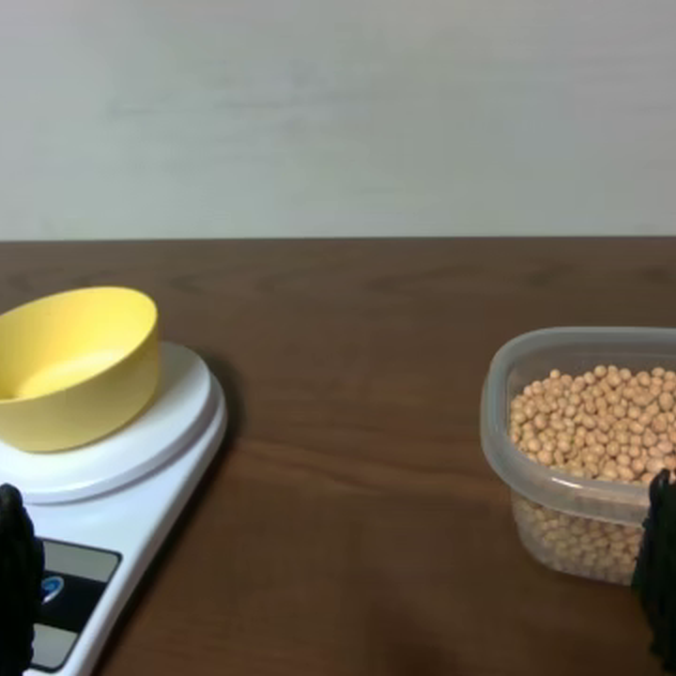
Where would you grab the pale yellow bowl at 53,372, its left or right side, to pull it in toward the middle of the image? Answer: right
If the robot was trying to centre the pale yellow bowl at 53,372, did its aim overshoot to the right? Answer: yes
